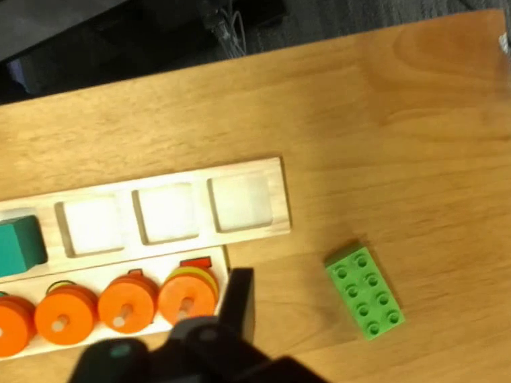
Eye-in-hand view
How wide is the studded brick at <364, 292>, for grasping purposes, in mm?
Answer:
~32mm
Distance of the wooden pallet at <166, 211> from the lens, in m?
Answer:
~0.341m
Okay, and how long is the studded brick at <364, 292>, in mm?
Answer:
~67mm
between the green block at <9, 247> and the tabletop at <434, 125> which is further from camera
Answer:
The tabletop
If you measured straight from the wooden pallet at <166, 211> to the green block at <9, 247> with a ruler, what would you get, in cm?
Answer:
~9.7cm
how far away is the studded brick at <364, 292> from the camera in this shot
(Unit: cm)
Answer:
~34.7cm
